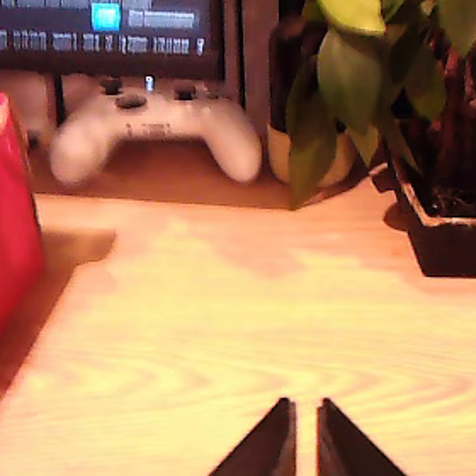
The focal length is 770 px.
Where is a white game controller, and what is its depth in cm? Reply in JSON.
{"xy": [118, 114], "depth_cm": 58.6}
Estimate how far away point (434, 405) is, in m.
0.375
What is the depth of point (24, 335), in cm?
42.3
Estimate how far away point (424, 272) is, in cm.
47.4
